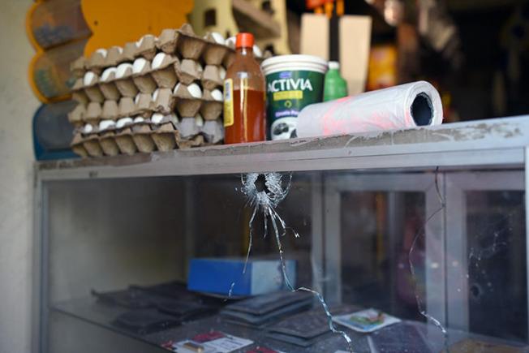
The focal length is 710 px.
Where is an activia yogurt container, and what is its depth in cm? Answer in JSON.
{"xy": [291, 90], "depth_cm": 120.4}
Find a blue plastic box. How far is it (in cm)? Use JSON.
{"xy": [234, 273], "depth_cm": 154.5}
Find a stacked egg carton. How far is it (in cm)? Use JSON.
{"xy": [150, 94], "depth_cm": 125.8}
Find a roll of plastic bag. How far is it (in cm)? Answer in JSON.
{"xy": [373, 112], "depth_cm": 103.1}
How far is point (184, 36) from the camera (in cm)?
120.9
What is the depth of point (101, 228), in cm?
166.3
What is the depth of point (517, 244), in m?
1.419
